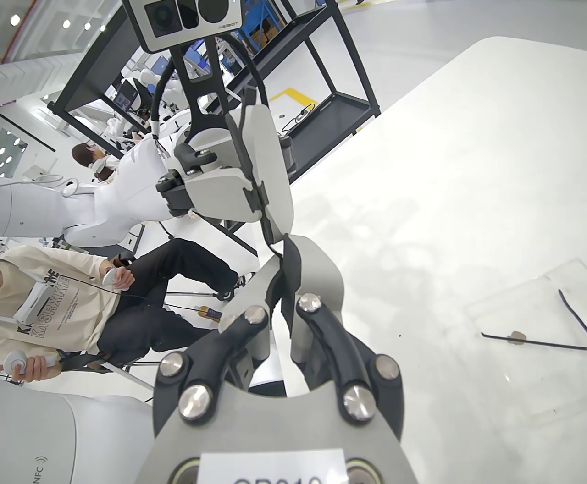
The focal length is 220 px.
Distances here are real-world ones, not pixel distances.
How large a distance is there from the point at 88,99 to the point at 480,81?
3.365ft

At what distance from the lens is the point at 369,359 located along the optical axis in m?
0.070

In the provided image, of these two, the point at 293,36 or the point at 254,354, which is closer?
the point at 254,354

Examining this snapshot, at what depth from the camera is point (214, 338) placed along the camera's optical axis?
7.5 cm

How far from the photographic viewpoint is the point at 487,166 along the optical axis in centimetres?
25.5

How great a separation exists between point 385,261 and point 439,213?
9.1 centimetres

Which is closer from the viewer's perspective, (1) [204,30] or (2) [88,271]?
(1) [204,30]

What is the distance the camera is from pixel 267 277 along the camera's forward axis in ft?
0.339

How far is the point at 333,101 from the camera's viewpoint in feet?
3.343

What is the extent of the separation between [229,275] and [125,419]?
33.54 inches

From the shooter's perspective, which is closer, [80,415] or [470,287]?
[470,287]

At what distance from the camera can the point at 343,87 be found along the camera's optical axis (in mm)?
1918

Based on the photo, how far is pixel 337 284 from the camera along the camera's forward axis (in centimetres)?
9.2

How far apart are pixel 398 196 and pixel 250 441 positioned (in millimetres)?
336

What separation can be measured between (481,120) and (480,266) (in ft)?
0.751

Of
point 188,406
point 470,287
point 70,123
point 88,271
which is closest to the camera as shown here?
point 188,406

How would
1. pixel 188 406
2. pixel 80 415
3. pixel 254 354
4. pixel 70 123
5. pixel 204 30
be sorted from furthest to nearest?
pixel 70 123 > pixel 80 415 > pixel 204 30 > pixel 254 354 > pixel 188 406

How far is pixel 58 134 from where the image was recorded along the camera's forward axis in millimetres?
3264

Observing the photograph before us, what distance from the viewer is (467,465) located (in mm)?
153

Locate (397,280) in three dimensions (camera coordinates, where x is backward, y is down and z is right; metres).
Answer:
(-0.261, 0.047, 0.134)

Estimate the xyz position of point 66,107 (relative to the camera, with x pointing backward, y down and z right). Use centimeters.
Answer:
(-55.6, -38.4, -62.1)

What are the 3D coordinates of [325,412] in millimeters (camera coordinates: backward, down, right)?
(-57, 45, 10)

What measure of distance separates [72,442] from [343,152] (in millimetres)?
616
